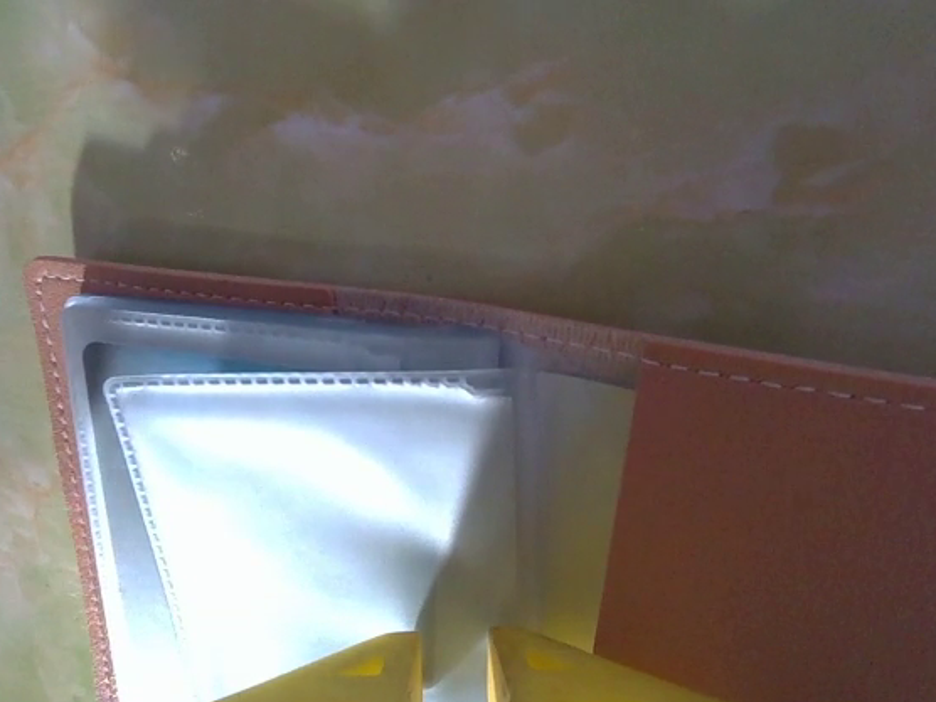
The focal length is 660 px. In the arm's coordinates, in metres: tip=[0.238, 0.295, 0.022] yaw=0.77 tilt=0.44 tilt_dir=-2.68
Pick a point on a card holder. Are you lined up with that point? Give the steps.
Card holder: at (776, 539)
Spot straight below the gripper: (460, 654)
Offset right in the picture: about 0.039 m
Offset up in the picture: about 0.026 m
Picture right, in the arm's axes = (cos(yaw), sin(yaw)) = (cos(0.77), sin(0.77)) = (0.718, 0.696)
Picture up, in the arm's axes = (-sin(yaw), cos(yaw)) = (-0.696, 0.718)
Move = offset right * picture right + offset up * picture up = 0.039 * (0.718, 0.696) + 0.026 * (-0.696, 0.718) = (0.010, 0.046) m
Goal = tip + move = (0.238, 0.295) + (0.010, 0.046) = (0.248, 0.341) m
Length of the move = sqrt(0.010^2 + 0.046^2) = 0.047 m
Lined up (within 0.02 m)? 0.047 >= 0.02, so no
